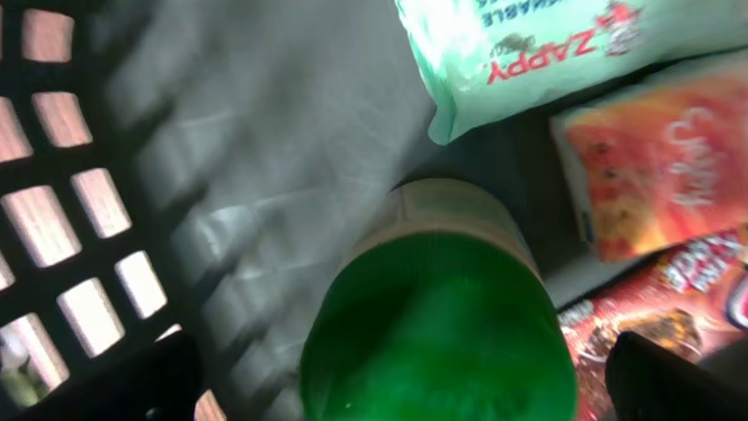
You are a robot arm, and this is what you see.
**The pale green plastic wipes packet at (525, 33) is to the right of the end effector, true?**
yes

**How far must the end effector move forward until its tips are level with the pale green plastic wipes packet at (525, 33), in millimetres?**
65

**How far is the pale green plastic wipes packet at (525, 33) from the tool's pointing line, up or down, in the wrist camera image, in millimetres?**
up by 62

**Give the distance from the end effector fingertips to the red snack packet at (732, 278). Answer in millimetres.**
133

